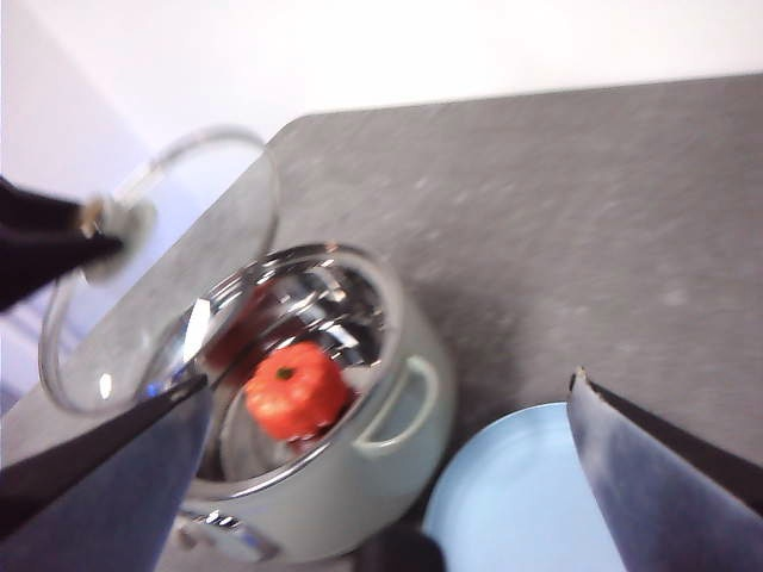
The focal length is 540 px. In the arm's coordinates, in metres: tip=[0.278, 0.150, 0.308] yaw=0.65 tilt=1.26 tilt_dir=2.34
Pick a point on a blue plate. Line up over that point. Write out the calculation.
Blue plate: pixel (513, 505)
Spot straight below the gripper: below the image
Gap right in the image: about -0.009 m
Gap up in the image: about 0.112 m
Image right, in the arm's axes = (cos(yaw), sin(yaw)) = (cos(0.65), sin(0.65)) = (0.796, 0.605)
Image up, in the arm's axes = (-sin(yaw), cos(yaw)) = (-0.605, 0.796)
Move = gap right * image right + gap up * image up = -0.009 * (0.796, 0.605) + 0.112 * (-0.605, 0.796) = (-0.075, 0.084) m
Target = tip + move = (0.278, 0.150) + (-0.075, 0.084) = (0.203, 0.234) m
Length of the move = sqrt((-0.075)^2 + 0.084^2) = 0.113 m
Lined up already (within 0.02 m)? 0.113 >= 0.02, so no
